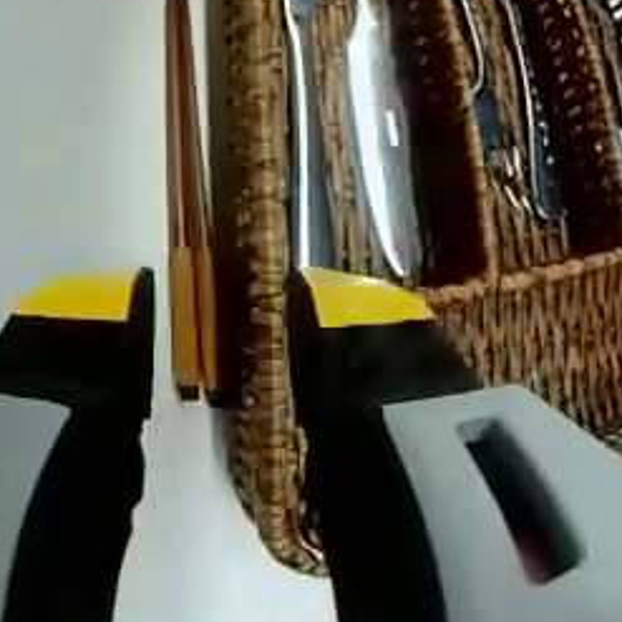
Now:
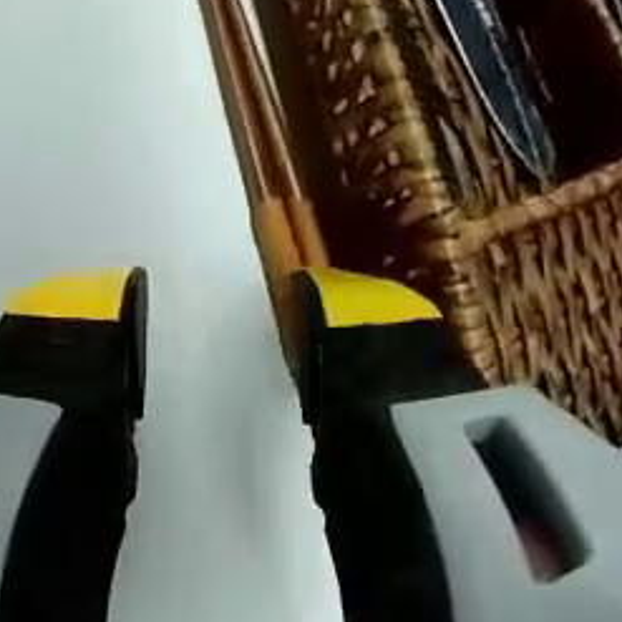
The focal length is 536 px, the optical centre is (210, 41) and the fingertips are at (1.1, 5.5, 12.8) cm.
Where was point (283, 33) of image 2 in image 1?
[225, 120]
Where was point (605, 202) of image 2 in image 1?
[459, 307]
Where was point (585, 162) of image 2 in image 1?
[441, 273]
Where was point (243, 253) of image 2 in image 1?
[159, 283]
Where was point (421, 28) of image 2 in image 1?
[337, 135]
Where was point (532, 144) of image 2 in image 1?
[402, 249]
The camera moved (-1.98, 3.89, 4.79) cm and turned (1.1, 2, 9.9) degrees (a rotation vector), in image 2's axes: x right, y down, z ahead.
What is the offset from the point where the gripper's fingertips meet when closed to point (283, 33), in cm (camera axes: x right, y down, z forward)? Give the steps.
Same point in image 1: (225, 120)
Lens distortion: small
Without the rotation = (225, 120) rotated by (-1.1, -2, -9.9) degrees = (221, 128)
Shift in y = 128 - 33 = 95 px
Pixels from centre = 128 - 41 = 87 px
Depth = (focal length * move down - pixels from centre * move ahead) / shift = (536 * 3.89 - 87 * 4.79) / 95 = (2085.04 - 416.73) / 95 = 1668.31 / 95 = 17.6 cm
Right of the camera = (x - centre x) * depth / focal length = (283 - 210) * 17.6 / 536 = 2.4 cm
Down from the camera = (y - centre y) * depth / focal length = (33 - 41) * 17.6 / 536 = -0.3 cm
Offset = (right, down, depth) - fingertips = (2.4, -0.3, 17.6) - (1.1, 5.5, 12.8) = (1.3, -5.8, 4.8) cm
Would the fingertips close on that exact spot? no
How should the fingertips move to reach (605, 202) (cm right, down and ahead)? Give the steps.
Same point in image 1: (459, 307)
Lens distortion: too large to triangulate
Estimated depth: about 13.8 cm
Right of the camera: about 13.3 cm
Down from the camera: about 5.4 cm
Offset = (right, down, depth) - fingertips = (13.3, 5.4, 13.8) - (1.1, 5.5, 12.8) = (12.2, -0.1, 1.0) cm
Would the fingertips close on that exact spot? no
